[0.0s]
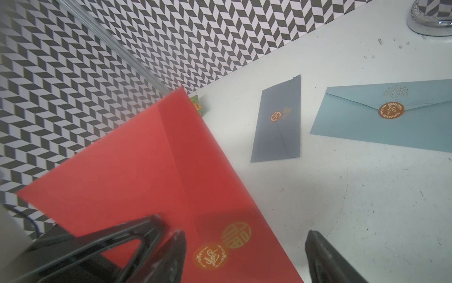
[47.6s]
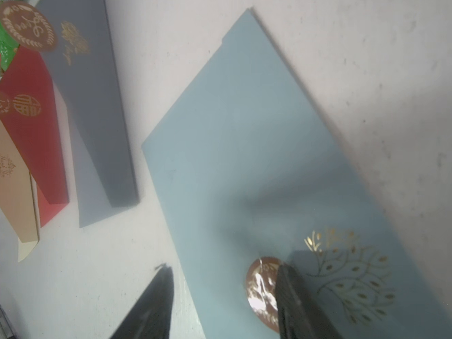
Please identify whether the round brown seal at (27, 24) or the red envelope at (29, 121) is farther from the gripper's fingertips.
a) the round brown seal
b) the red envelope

b

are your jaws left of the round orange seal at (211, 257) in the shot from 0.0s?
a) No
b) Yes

a

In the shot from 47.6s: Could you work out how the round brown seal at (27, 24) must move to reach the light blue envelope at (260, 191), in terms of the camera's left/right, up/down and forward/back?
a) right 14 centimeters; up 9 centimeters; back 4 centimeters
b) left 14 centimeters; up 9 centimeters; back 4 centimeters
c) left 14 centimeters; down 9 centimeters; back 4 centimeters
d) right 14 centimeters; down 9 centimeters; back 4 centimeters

d

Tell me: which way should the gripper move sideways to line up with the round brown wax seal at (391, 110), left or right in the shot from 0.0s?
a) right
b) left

a

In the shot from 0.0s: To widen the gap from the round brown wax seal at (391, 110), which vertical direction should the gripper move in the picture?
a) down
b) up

a

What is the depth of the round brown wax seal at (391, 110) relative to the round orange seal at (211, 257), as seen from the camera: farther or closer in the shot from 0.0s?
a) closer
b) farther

b

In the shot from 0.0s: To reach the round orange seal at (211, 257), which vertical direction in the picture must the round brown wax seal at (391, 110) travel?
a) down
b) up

a

